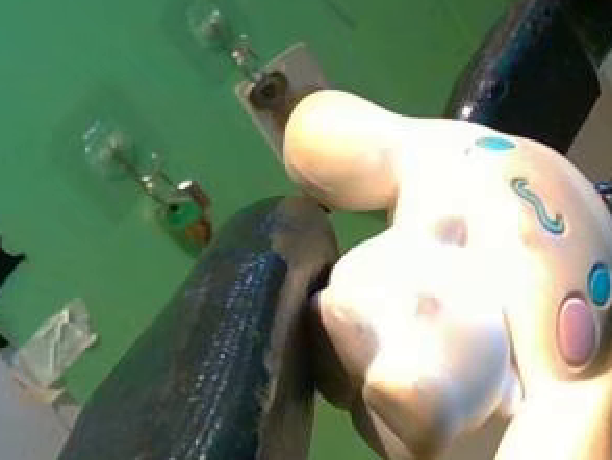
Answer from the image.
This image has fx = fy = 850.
So how far is the spot at <392, 271> from the spot at <209, 348> (centimetres)? Just the number.
Answer: 2.4
Is it the spot at <304, 138> or the spot at <209, 348> that's closer to the camera?
Answer: spot at <209, 348>
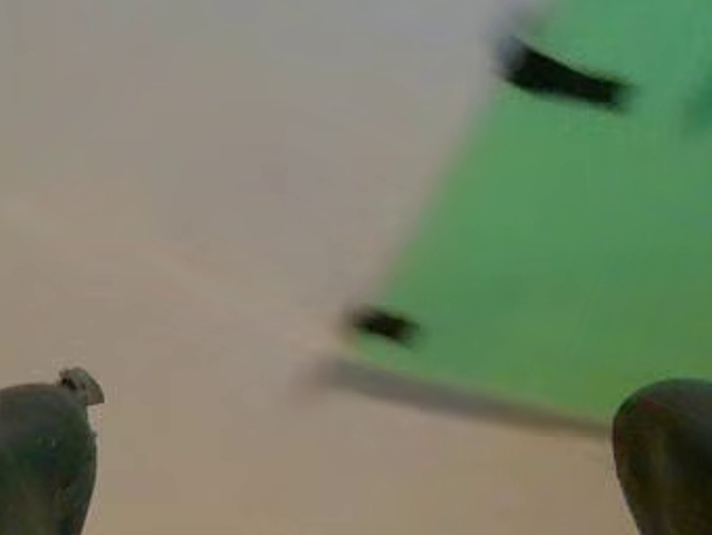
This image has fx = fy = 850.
So how far is the spot at <658, 448> from the spot at <443, 86> (centimetres)? Just the number.
Answer: 35.2
Is it the spot at <631, 471> or the spot at <433, 245> that's closer to the camera?
Answer: spot at <631, 471>
